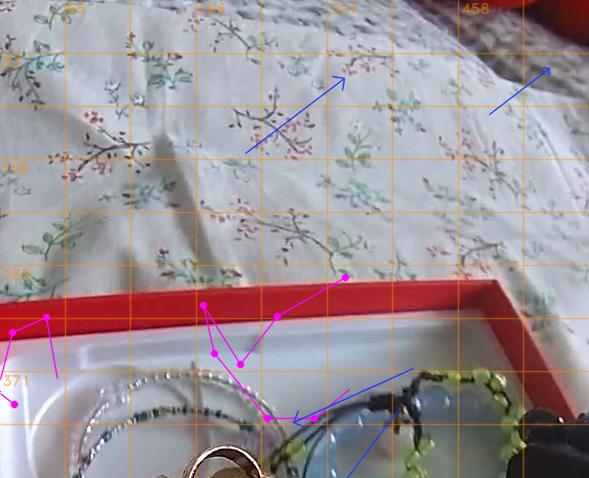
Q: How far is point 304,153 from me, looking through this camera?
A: Point 304,153 is at a depth of 39.7 cm.
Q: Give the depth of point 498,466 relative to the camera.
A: Point 498,466 has a depth from the camera of 16.8 cm.
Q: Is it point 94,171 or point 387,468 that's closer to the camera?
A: Looking at point 94,171 and point 387,468, the camera sits closer to point 387,468.
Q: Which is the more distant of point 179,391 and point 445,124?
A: Out of point 179,391 and point 445,124, the one further from the camera is point 445,124.
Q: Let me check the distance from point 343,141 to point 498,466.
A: The direct distance between point 343,141 and point 498,466 works out to 27.9 cm.
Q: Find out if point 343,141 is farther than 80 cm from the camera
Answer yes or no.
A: No
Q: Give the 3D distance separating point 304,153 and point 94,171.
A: A string stretched from point 304,153 to point 94,171 would measure 13.5 cm.
